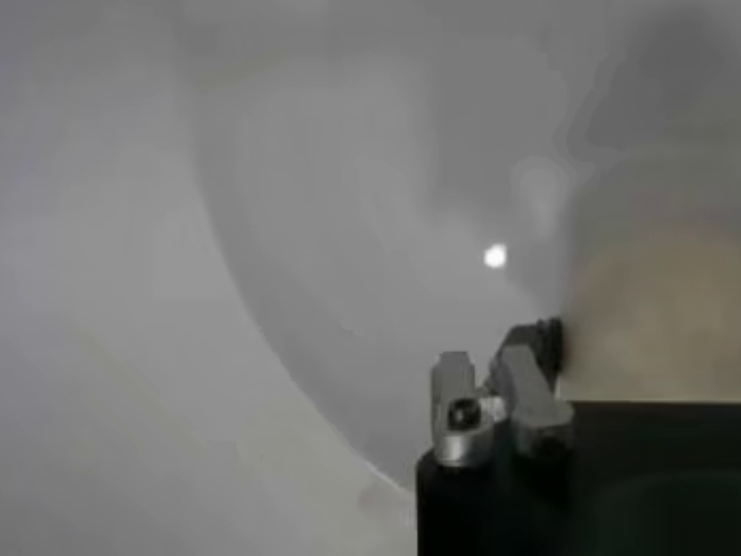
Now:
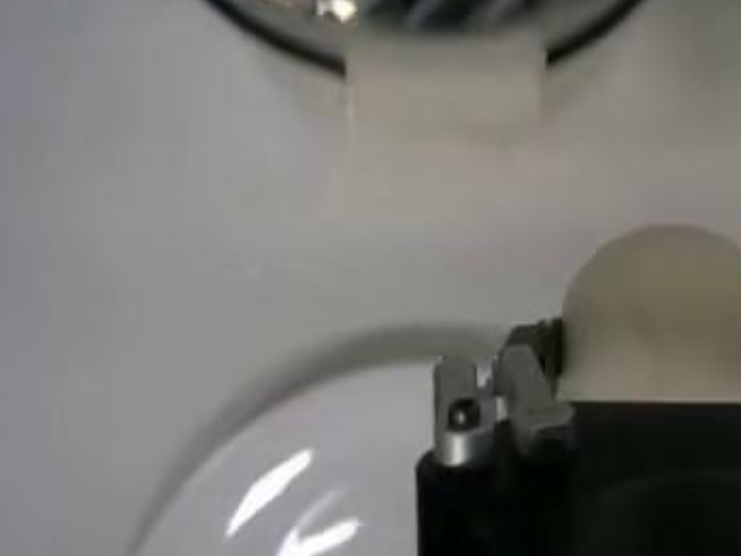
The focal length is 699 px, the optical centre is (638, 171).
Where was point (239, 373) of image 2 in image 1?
out of view
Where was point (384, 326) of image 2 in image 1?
out of view
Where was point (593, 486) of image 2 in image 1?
on the gripper
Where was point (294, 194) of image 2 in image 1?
out of view
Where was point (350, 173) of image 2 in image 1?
out of view
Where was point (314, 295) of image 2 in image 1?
out of view
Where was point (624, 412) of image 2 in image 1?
on the gripper
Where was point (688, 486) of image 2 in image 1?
on the gripper
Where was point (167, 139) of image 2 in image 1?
out of view
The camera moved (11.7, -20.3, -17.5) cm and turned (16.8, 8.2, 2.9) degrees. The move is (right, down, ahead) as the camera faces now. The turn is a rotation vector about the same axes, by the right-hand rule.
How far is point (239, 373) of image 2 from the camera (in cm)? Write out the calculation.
Same point in image 1: out of view, so can't triangulate
Estimated depth ≈ 42.0 cm
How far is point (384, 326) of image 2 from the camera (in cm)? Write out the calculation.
Same point in image 1: out of view, so can't triangulate
Estimated depth ≈ 44.2 cm
